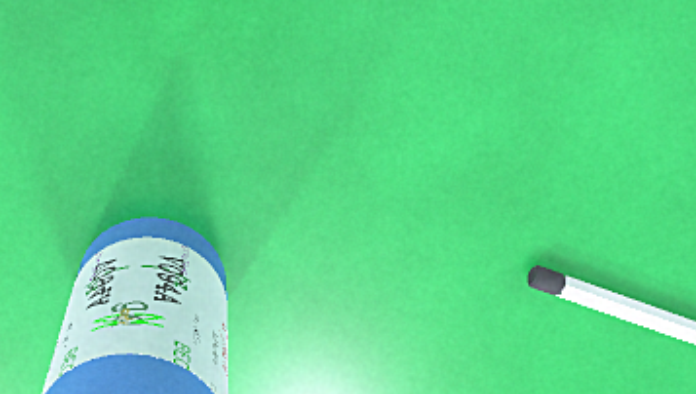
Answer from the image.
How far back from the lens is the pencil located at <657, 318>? About 31.7 cm
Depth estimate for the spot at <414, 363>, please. About 32.1 cm
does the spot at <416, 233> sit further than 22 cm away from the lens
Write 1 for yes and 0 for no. 1
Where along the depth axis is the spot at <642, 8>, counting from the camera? About 28.3 cm
